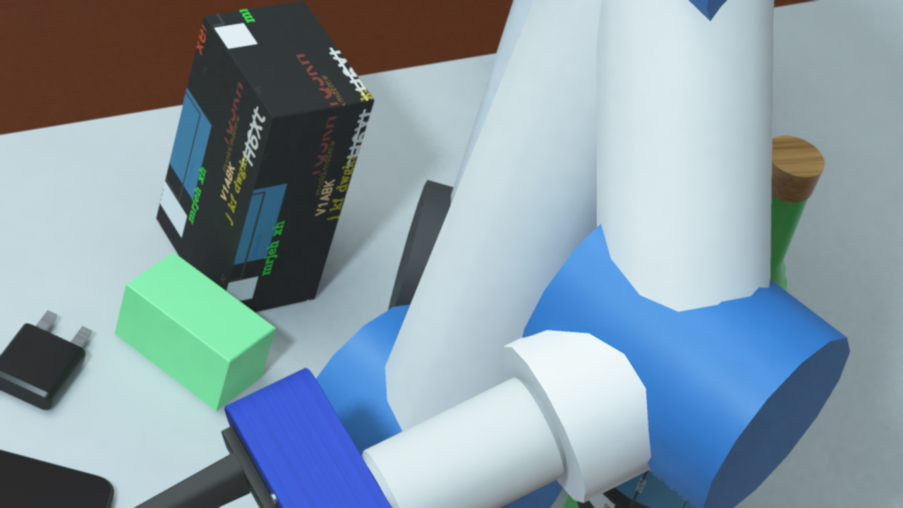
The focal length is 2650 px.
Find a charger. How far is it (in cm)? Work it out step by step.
Location: (41, 363)
Edge pixels: (9, 343), (75, 373)
Span in the image = √((75 - 9)² + (373 - 343)²) = 72 px
Actual span ≈ 4.0 cm
Distance = focal length × actual span / span in the image = 2650 × 4.0 / 72 = 147.2 cm
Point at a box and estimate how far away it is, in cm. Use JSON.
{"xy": [263, 154], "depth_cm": 145.7}
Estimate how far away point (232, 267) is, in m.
1.516
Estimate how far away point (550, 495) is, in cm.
133.4
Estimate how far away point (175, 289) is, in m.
1.496
